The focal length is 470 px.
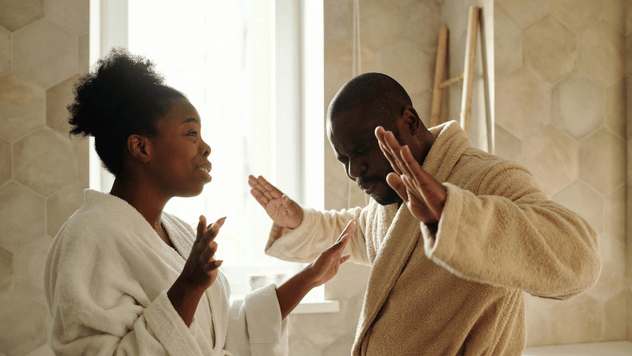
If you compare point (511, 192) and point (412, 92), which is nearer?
point (511, 192)

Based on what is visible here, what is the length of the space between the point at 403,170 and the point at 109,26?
1527mm

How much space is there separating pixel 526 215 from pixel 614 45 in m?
1.22

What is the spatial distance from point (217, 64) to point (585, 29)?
1340mm

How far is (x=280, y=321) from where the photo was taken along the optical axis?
113 centimetres

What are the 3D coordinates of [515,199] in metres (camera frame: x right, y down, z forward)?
(0.34, 0.04, 0.80)

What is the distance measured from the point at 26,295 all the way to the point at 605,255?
6.00ft

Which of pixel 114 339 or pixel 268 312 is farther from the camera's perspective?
pixel 268 312

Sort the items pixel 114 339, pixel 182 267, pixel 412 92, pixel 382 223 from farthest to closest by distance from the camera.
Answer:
pixel 412 92 → pixel 382 223 → pixel 182 267 → pixel 114 339

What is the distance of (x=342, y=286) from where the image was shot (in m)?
1.72

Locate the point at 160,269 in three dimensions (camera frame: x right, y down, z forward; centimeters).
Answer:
(-30, 18, 91)

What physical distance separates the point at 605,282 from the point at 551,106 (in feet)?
1.95

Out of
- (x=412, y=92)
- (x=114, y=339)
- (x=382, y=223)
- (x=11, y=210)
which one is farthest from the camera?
(x=412, y=92)

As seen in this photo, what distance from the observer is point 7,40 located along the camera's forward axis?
1.47 m

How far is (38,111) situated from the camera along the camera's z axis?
148 centimetres

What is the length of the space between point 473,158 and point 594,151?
77 cm

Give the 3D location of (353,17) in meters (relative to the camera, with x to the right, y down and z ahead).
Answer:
(0.14, -0.60, 1.77)

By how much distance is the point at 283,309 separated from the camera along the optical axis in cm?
115

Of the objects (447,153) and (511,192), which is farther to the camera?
(447,153)

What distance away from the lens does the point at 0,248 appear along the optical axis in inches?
56.7

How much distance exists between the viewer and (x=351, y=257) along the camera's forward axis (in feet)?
4.60

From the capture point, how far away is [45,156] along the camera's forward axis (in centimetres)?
148

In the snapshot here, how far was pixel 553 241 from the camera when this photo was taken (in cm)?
66
